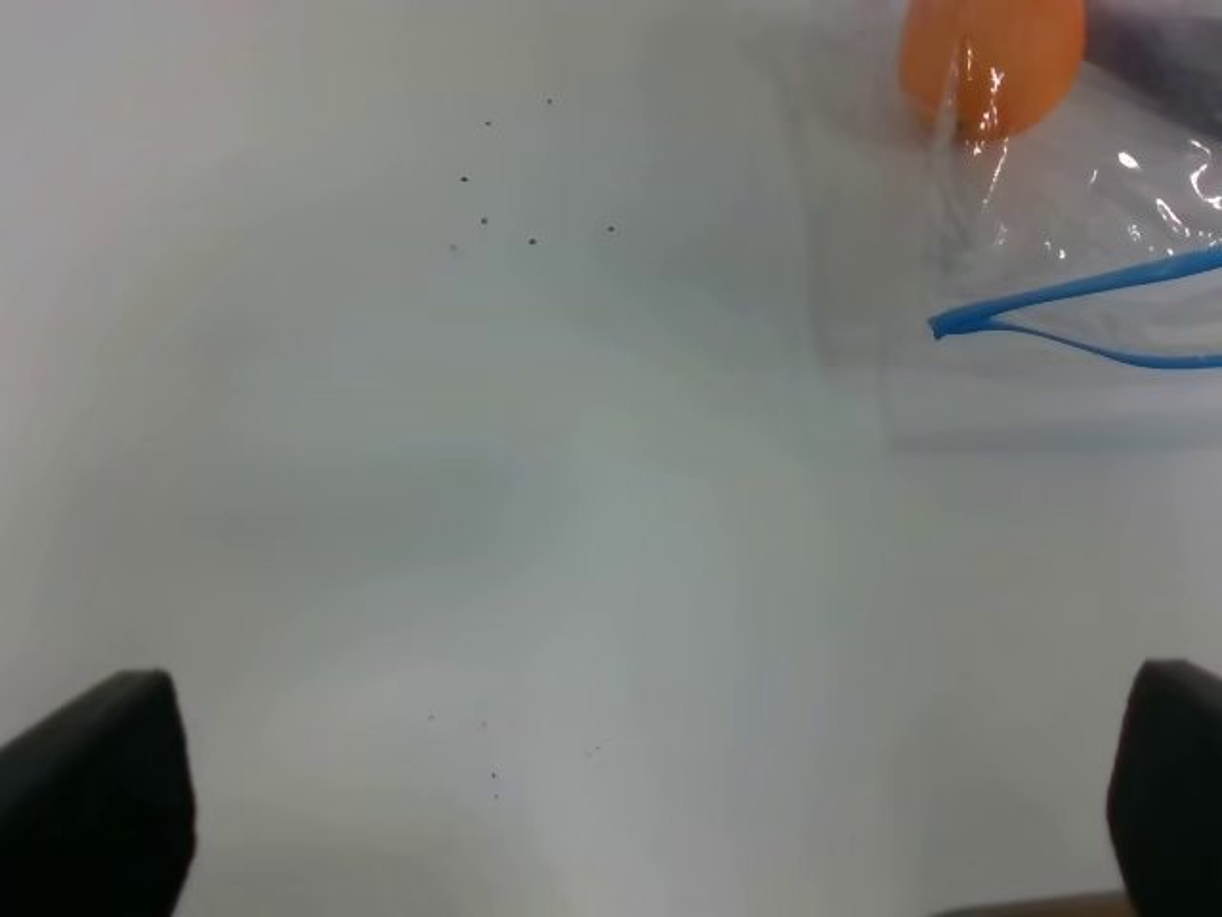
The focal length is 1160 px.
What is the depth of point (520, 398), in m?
0.414
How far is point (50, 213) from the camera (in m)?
0.432
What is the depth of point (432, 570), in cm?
39.1
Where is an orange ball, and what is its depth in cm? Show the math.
Position in the image: (993, 58)
Edge pixels: (900, 71), (1077, 71)
Span in pixels = 1077 - 900 = 177 px
Real span ≈ 6.6 cm
Depth = focal length · real span / span in pixels = 1160 · 6.6 / 177 = 43.3 cm
